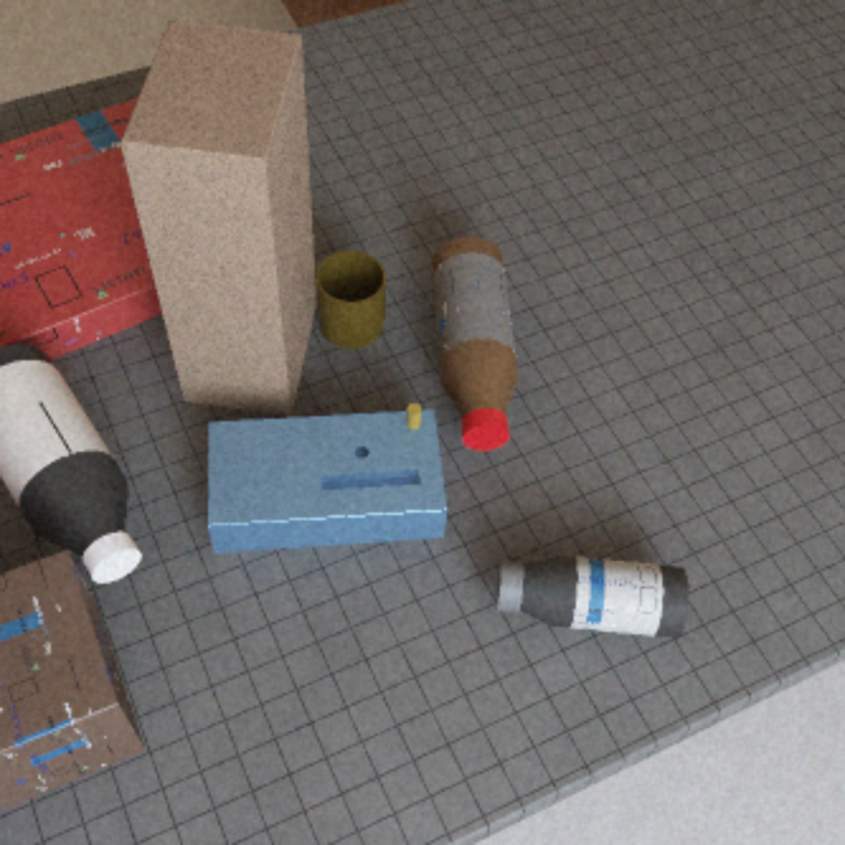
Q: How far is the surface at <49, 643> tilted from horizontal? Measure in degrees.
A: 0
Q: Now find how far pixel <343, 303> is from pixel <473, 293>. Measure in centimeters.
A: 8.7
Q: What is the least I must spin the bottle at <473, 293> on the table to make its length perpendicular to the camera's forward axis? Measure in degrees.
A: 87
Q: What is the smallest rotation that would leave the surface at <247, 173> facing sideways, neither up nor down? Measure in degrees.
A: 0
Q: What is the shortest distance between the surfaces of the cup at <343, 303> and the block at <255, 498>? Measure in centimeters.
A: 8.0
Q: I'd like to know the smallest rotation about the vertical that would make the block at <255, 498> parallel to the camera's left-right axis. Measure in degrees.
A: 6
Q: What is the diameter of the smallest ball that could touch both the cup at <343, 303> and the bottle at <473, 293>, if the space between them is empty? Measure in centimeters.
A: 3.4
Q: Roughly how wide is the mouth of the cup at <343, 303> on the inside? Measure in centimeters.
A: 4.4
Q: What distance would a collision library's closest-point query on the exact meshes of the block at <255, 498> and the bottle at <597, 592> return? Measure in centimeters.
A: 4.2
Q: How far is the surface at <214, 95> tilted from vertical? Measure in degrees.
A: 90
